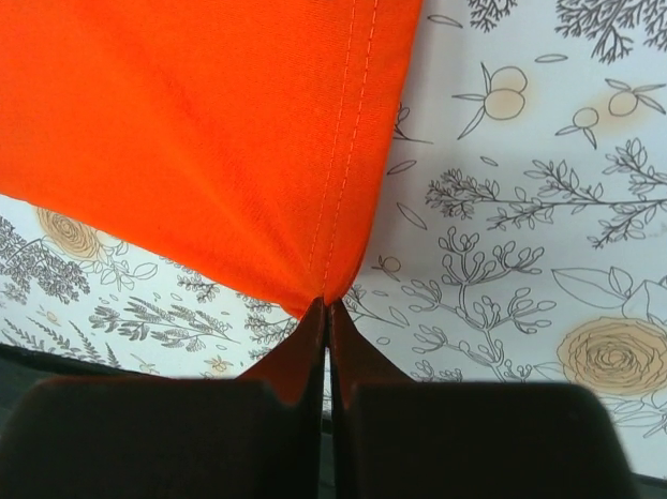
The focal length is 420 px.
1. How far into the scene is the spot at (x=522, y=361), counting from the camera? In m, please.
0.168
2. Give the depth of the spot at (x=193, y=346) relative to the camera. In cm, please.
23.8
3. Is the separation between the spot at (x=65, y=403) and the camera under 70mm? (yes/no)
yes
